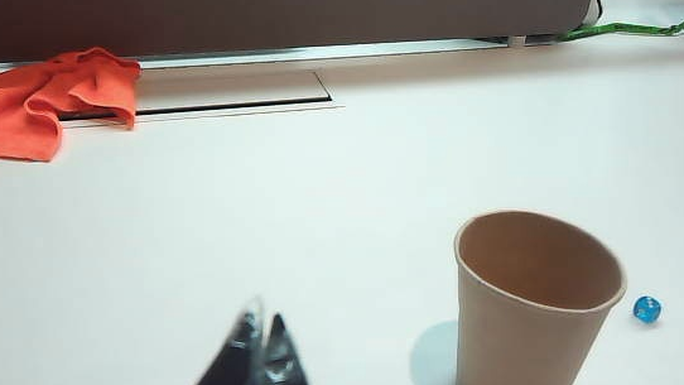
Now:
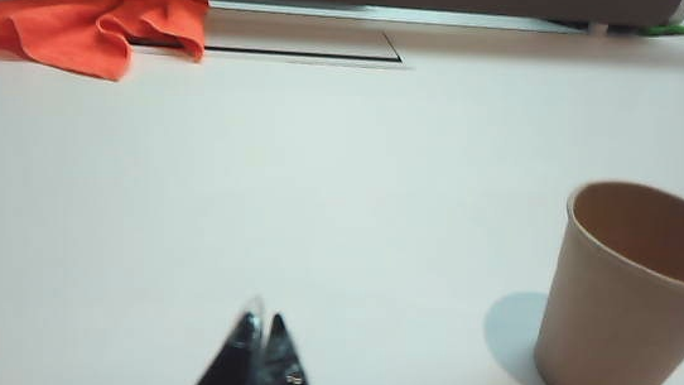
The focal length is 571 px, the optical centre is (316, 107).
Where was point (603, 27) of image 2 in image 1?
[521, 38]
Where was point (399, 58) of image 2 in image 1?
[329, 97]
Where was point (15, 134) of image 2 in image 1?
out of view
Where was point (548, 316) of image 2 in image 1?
[459, 347]
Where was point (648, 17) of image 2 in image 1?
[560, 24]
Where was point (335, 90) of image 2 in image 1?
[267, 139]
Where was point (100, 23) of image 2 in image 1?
[28, 104]
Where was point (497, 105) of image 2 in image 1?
[423, 132]
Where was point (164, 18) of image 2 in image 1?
[94, 89]
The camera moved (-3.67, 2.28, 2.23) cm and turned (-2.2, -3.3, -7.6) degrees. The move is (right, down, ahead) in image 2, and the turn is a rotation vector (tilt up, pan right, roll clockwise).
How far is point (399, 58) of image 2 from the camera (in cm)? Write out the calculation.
Match in image 1: (329, 97)
Lens distortion: small
With the camera's turn undone = (329, 97) rotated by (2.2, 3.3, 7.6) degrees = (365, 79)
Shift in x = 365 - 399 = -34 px
Pixels from centre = 365 - 316 = 49 px
Depth = (focal length * move right - pixels from centre * move ahead) / shift = (571 * (-3.67) - 49 * 2.23) / (-34) = (-2095.57 - 109.27) / (-34) = -2204.84 / (-34) = 64.8 cm
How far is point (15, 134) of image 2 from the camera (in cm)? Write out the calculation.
Match in image 1: out of view, so can't triangulate
Depth ≈ 42.3 cm
